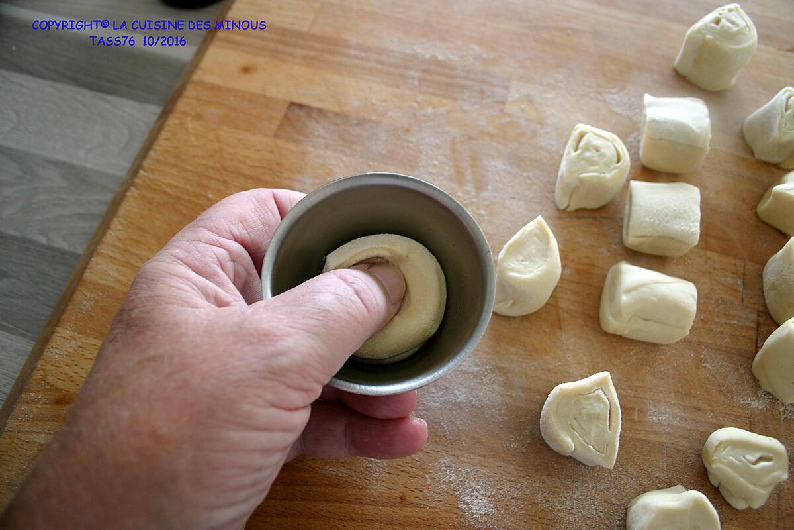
distance camera to the silver metal cup: 254 millimeters.
distance camera to the rolled dough piece near (414, 297): 250 millimeters.
distance camera to the surface at (323, 326): 213 millimeters.
distance camera to the surface at (57, 330): 309 millimeters.
distance camera to the surface at (702, 379): 306 millimeters.
